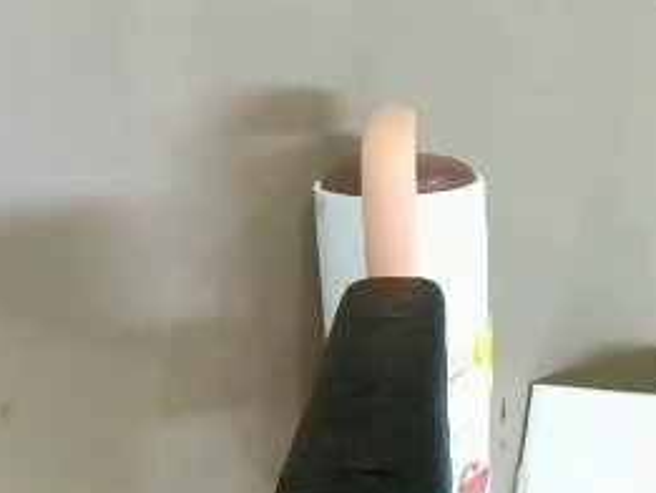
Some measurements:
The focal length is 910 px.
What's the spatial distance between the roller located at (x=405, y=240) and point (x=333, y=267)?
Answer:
That's roughly 40 mm.
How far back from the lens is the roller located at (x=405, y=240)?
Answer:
Around 206 mm.
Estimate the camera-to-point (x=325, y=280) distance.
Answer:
246 mm or so.
